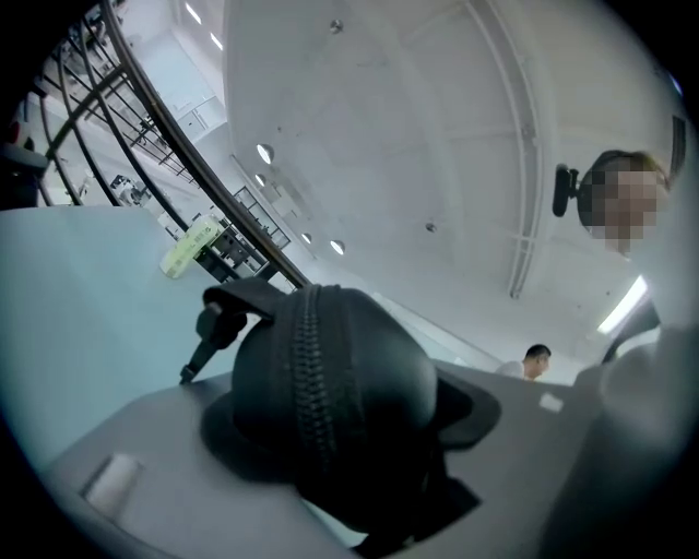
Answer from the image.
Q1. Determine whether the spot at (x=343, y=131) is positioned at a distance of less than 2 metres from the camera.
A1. No

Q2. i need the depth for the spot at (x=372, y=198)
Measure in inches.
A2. 157.7 inches

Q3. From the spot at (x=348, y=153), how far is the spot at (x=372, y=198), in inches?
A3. 49.5 inches

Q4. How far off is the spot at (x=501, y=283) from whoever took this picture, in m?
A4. 2.865 metres

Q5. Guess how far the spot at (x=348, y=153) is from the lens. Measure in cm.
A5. 327.5 centimetres

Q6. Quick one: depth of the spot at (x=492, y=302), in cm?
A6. 284.3 centimetres

